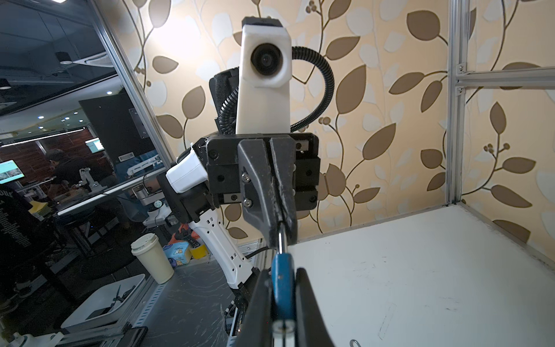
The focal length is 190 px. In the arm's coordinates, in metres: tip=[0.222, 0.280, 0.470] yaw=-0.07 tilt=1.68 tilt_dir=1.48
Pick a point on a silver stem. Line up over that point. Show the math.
Silver stem: pixel (279, 240)
Where the gripper would land: (282, 279)
Error right in the picture ~ 0.001 m
Error up in the picture ~ 0.010 m
Picture right, in the arm's axes = (cos(yaw), sin(yaw)) = (cos(-0.07), sin(-0.07)) = (0.998, -0.070)
Picture up, in the arm's axes = (-sin(yaw), cos(yaw)) = (0.070, 0.998)
Move = error right * picture right + error up * picture up = 0.001 * (0.998, -0.070) + 0.010 * (0.070, 0.998) = (0.002, 0.010) m
Target = tip + move = (0.222, 0.280) + (0.002, 0.010) = (0.224, 0.290) m
Length of the move = sqrt(0.002**2 + 0.010**2) = 0.010 m
Lined up before moving (within 0.02 m)? 0.010 < 0.02, so yes
